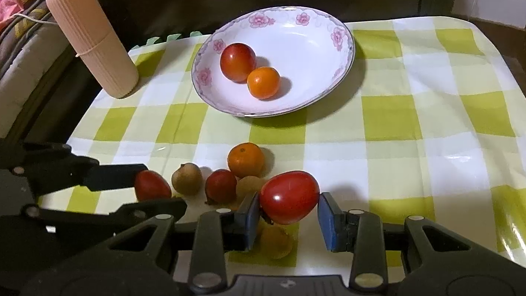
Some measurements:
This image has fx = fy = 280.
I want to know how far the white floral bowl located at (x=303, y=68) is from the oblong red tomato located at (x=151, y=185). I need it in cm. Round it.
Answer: About 21 centimeters.
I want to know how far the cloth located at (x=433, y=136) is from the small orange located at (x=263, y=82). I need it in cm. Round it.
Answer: About 18 centimeters.
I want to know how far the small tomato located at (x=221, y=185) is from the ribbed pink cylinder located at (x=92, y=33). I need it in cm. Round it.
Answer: About 25 centimeters.
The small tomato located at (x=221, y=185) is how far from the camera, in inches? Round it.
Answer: About 9 inches.
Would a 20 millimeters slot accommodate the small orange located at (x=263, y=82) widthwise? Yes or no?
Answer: No.
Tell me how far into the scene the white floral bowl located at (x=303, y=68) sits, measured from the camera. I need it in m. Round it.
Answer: About 0.31 meters.
